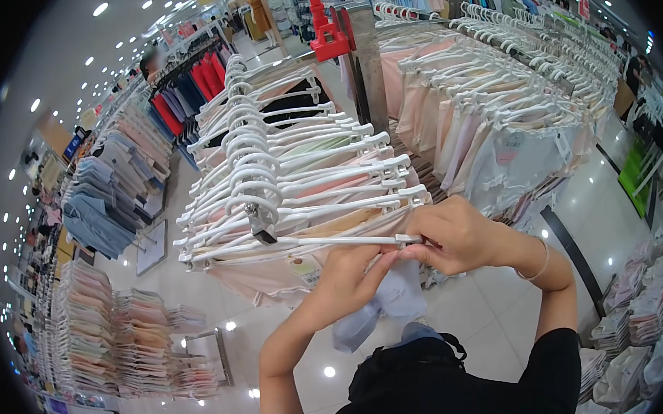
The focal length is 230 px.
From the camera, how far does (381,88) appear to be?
362mm

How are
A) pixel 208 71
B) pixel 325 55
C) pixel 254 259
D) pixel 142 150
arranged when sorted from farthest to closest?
pixel 142 150 > pixel 208 71 > pixel 325 55 > pixel 254 259

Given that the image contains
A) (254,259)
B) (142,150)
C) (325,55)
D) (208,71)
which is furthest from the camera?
(142,150)

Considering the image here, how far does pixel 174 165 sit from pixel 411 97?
276.3cm

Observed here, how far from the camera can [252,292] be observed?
0.338 m

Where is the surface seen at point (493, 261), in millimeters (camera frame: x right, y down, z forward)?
(151, 49, 175)

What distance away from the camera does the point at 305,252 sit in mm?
257

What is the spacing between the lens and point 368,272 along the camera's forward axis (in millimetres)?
216

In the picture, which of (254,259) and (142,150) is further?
(142,150)

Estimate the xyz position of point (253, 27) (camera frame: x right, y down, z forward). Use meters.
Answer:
(-1.721, -3.913, 3.725)

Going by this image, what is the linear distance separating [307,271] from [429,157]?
0.340 meters

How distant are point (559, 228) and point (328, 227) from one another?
1.730 m

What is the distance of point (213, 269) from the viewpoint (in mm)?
267

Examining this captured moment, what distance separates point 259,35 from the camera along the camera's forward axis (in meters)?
3.716

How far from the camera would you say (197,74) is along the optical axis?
902 mm

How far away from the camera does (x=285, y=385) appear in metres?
0.272

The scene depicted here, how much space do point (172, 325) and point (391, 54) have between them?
1496 mm

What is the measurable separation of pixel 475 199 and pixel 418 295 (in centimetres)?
21.0

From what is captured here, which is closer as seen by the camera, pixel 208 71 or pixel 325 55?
pixel 325 55

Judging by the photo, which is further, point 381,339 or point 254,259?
point 381,339

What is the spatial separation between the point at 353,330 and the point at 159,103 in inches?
52.04

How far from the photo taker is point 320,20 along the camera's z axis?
0.867 ft

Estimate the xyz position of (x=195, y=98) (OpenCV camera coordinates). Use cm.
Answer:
(-71.3, -57.9, 98.2)
